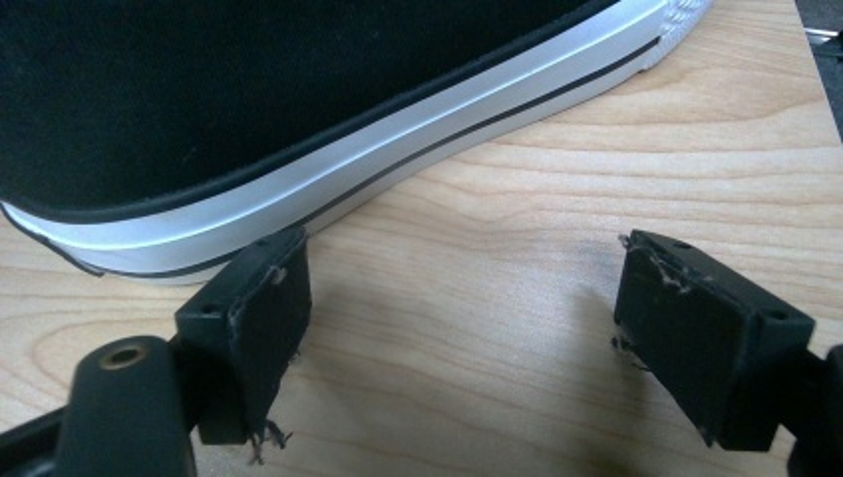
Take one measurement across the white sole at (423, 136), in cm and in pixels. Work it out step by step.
Actual size ≈ 17.0 cm
Endpoints: (66, 255), (663, 57)
Size in pixels = sqrt((663 - 66)^2 + (255 - 57)^2) = 629 px
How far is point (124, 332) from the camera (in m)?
0.10
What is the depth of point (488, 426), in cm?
9.4
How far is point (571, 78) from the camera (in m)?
0.12
